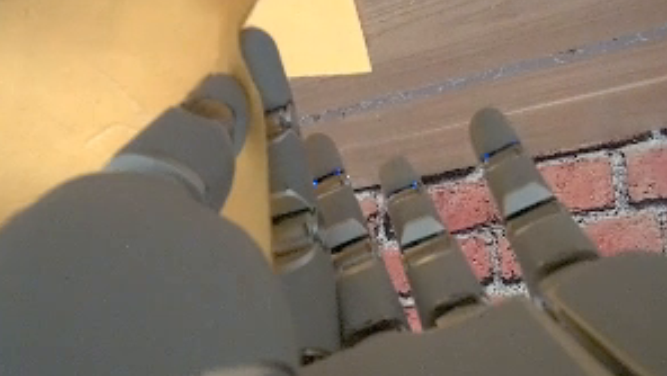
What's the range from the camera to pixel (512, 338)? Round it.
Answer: 3in
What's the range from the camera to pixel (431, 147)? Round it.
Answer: 22in
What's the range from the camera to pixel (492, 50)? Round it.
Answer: 14in
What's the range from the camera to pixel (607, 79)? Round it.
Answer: 17in
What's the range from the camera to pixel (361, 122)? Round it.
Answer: 18in
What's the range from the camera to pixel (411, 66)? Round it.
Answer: 14in
